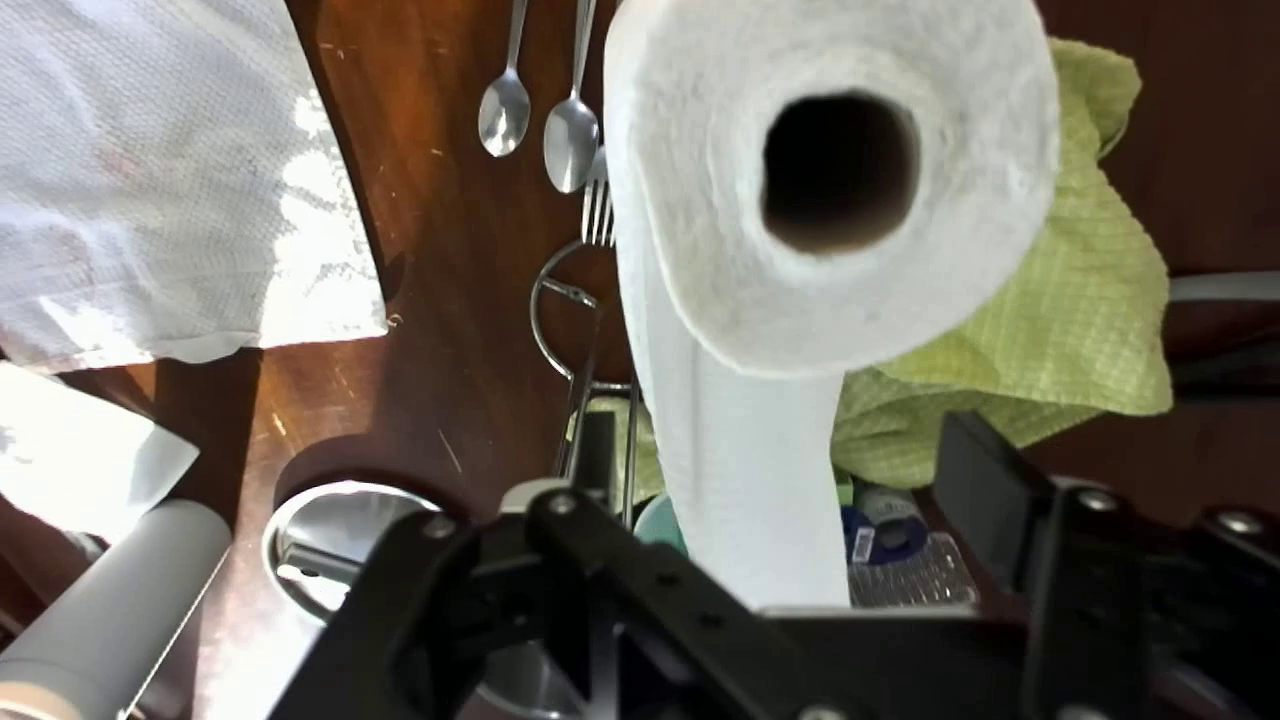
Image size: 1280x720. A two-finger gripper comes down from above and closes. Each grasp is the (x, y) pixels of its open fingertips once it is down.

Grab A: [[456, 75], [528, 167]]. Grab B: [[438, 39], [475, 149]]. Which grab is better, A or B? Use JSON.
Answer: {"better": "A", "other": "slips"}

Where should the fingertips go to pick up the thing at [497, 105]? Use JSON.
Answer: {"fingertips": [[485, 55], [512, 164]]}

